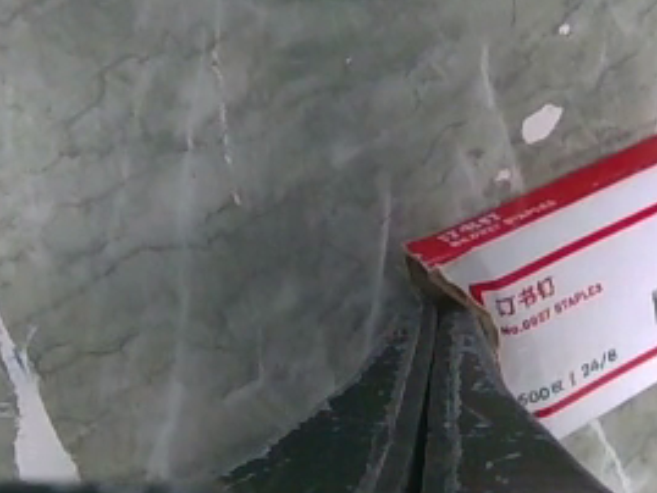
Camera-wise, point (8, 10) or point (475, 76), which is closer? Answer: point (8, 10)
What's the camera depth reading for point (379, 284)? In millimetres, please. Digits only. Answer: 148
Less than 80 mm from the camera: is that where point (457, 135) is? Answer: nope
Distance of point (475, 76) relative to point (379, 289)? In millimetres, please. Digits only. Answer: 36
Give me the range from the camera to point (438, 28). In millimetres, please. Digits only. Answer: 140
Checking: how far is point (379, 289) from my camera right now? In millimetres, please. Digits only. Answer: 149
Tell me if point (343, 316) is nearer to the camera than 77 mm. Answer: nope
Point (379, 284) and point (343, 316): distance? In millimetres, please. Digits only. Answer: 7
